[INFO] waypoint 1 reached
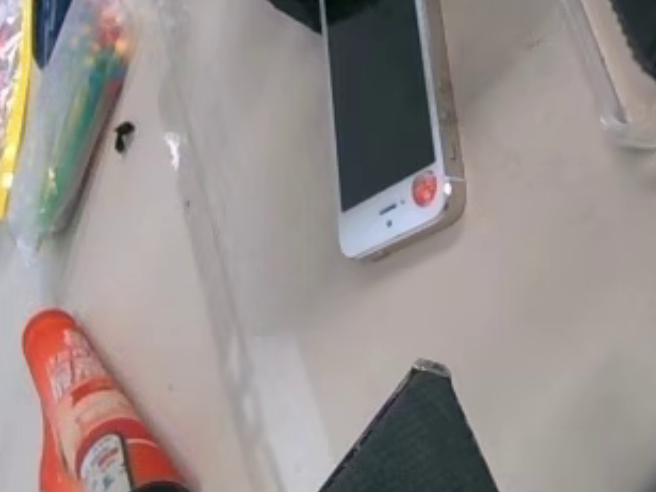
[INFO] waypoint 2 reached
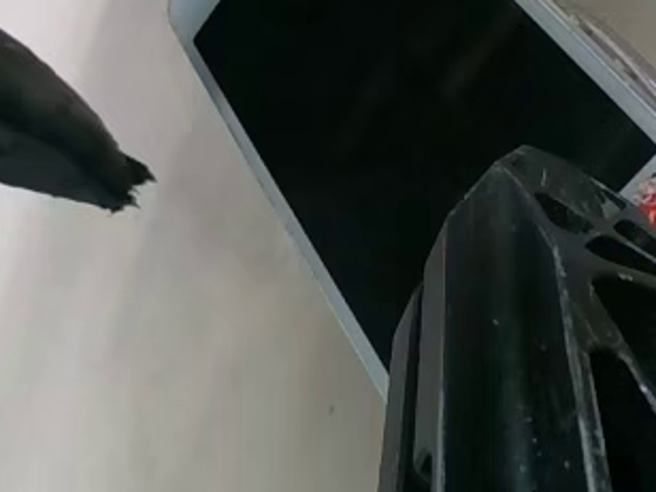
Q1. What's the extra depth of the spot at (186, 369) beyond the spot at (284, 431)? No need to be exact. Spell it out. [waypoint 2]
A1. Four centimetres

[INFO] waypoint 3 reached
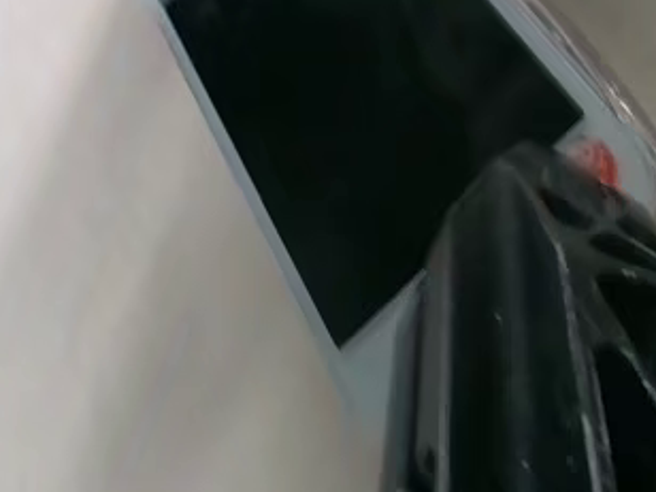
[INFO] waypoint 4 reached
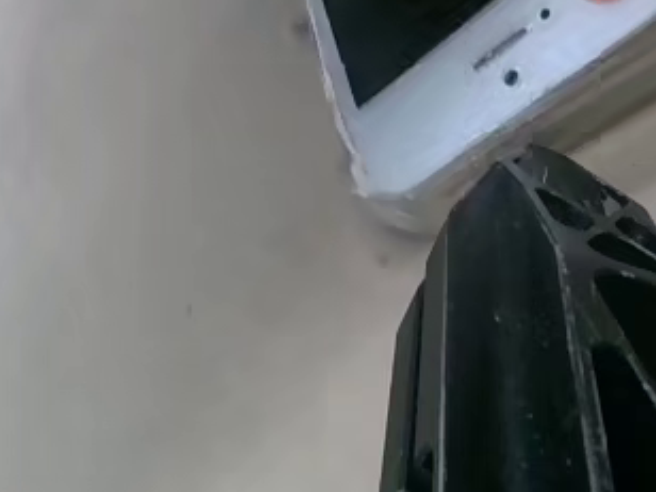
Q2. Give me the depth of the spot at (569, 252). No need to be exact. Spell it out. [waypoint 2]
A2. Seven centimetres

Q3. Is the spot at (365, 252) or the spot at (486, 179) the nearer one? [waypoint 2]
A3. The spot at (486, 179)

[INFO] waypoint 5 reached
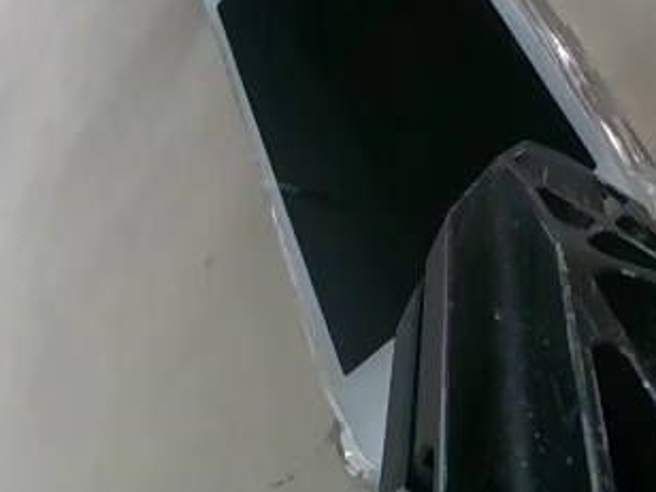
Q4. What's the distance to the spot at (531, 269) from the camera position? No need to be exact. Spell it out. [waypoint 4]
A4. Seven centimetres

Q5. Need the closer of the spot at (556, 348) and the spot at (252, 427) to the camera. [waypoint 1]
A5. The spot at (556, 348)

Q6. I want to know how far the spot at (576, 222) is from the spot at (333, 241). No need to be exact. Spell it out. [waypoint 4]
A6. Eight centimetres

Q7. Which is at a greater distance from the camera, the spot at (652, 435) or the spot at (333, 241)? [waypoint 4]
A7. The spot at (333, 241)

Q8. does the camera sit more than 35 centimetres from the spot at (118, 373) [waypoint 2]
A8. Nope

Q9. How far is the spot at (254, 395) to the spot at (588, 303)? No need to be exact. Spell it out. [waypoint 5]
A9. Eleven centimetres

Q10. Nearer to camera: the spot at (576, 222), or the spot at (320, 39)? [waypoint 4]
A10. The spot at (576, 222)

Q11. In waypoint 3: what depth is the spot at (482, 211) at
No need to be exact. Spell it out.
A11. Eight centimetres

